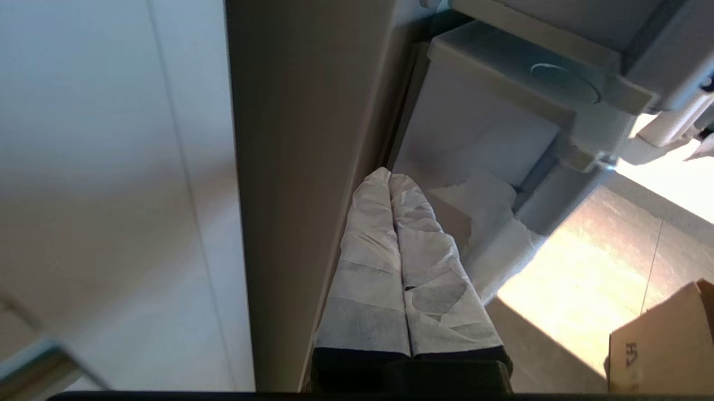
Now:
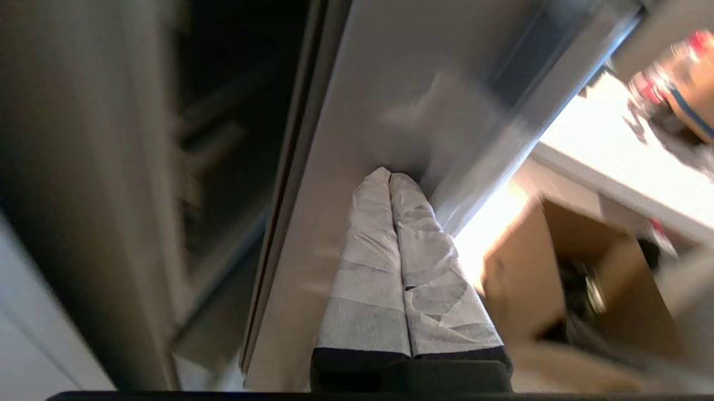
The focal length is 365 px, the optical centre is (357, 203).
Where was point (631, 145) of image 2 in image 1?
out of view
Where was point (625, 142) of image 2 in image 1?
out of view
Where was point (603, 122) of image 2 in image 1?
out of view
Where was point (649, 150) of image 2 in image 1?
out of view
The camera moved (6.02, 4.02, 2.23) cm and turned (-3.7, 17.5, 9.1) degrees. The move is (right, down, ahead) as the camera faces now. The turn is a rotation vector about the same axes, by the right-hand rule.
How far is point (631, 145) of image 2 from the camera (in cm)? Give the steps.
In image 1: out of view, so can't triangulate
Estimated depth ≈ 84.5 cm
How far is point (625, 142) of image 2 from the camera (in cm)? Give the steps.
In image 1: out of view, so can't triangulate
Estimated depth ≈ 84.7 cm
